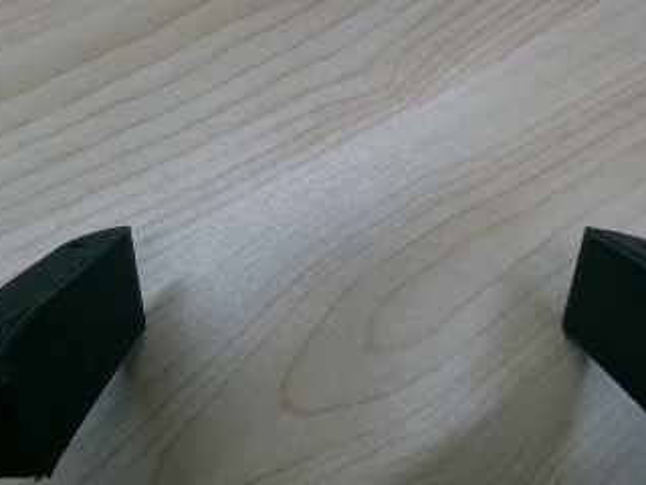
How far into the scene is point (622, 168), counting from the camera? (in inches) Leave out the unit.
4.5
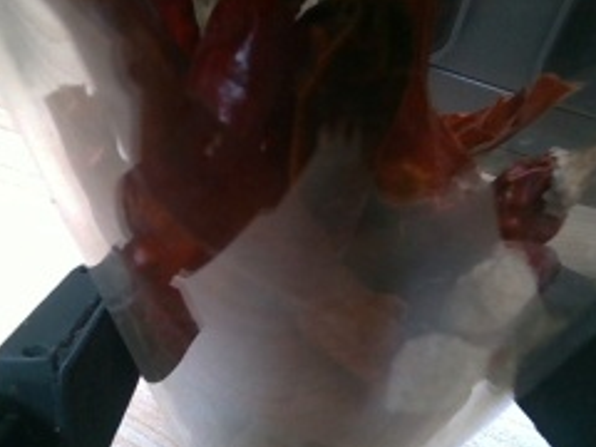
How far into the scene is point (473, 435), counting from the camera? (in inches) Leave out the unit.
5.4
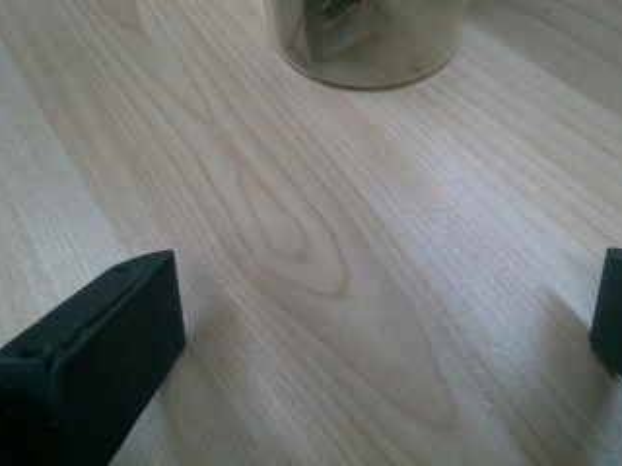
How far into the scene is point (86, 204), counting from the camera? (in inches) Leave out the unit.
4.6
